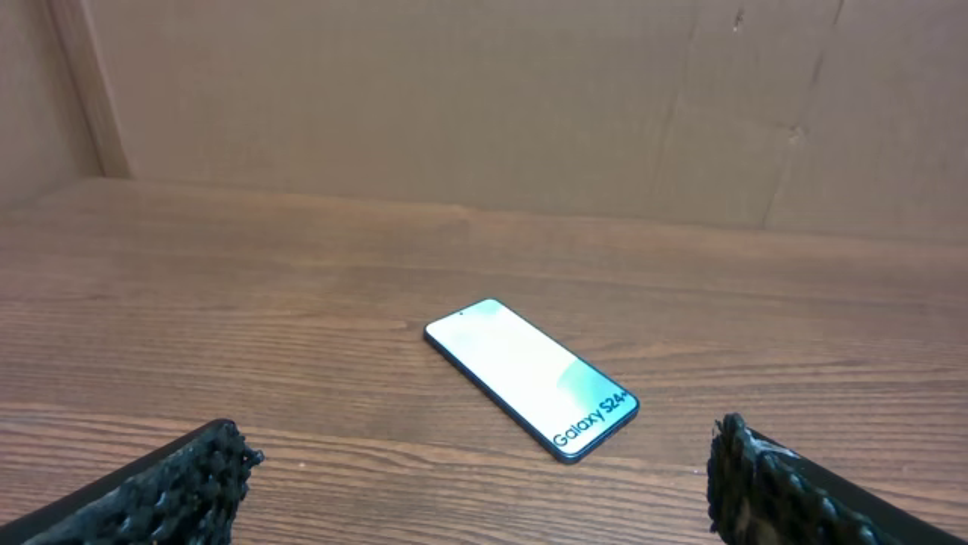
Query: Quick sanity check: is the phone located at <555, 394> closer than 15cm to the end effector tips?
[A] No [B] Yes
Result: A
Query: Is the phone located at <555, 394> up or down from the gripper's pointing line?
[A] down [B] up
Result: A
